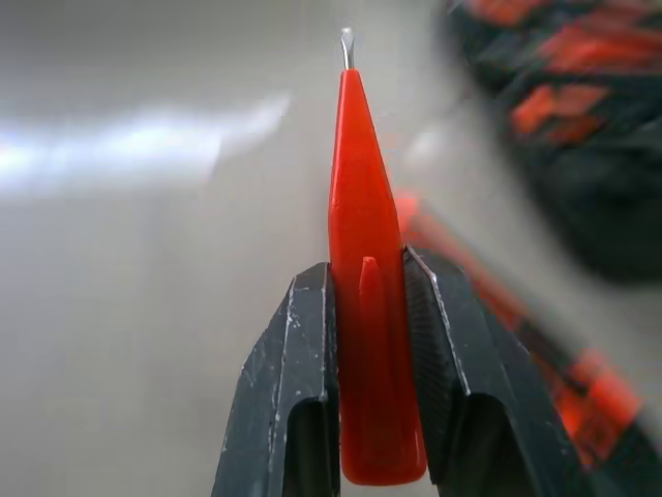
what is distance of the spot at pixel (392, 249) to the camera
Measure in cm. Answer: around 9.2cm
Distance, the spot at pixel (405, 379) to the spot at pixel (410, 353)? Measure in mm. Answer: around 5mm
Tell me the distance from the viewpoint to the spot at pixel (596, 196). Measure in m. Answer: around 0.188m
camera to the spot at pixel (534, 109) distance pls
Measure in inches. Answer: around 9.2in
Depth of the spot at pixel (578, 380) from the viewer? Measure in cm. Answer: around 13.0cm
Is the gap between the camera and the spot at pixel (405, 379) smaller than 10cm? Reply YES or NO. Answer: YES
